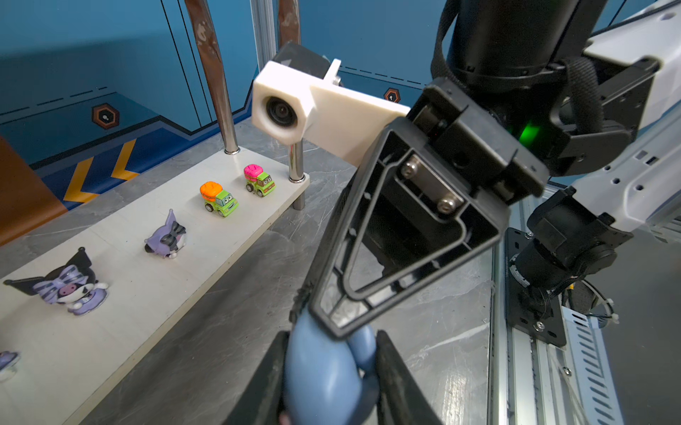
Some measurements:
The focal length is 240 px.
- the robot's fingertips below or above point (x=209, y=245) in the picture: below
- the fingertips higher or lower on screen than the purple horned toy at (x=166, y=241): lower
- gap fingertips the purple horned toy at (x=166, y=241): 26.9 centimeters
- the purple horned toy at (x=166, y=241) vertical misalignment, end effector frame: down: 7.0 centimeters
